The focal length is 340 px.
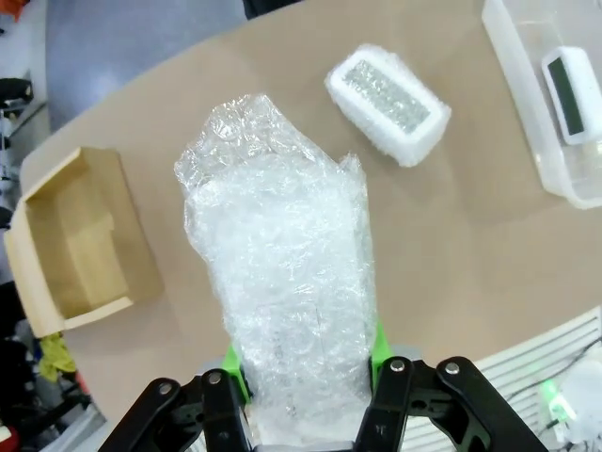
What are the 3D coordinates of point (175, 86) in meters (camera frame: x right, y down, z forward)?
(-0.200, -0.226, 0.474)

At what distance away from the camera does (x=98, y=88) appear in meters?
1.472

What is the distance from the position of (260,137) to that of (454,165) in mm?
396

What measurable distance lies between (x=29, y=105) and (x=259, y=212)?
2.399 metres

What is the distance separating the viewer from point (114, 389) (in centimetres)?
55.9

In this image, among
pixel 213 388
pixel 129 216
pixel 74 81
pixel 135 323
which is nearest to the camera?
pixel 213 388

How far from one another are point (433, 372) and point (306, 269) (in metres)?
0.055

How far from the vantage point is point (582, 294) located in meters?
0.407

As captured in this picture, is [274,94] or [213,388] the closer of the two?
[213,388]

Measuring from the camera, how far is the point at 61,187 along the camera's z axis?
50.4 centimetres

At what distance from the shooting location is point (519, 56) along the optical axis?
0.314 m

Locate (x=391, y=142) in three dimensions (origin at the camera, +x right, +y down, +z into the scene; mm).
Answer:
(101, -102, 375)

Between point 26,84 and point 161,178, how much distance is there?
2027mm

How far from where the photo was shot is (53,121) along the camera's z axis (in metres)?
1.539

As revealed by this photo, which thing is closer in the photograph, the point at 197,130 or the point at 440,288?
the point at 440,288

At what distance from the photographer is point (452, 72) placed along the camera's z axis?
1.347 feet

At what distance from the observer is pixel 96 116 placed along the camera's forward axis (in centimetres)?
50.2

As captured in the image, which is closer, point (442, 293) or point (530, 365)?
point (442, 293)

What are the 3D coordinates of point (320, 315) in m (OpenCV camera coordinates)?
(0.005, 0.027, 0.108)

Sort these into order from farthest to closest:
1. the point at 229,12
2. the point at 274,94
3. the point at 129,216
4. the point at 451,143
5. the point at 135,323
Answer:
the point at 229,12, the point at 135,323, the point at 129,216, the point at 274,94, the point at 451,143

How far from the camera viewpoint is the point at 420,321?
45.4 centimetres

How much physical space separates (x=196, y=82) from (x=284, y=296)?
0.465 metres

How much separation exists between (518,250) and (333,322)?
43.1 centimetres
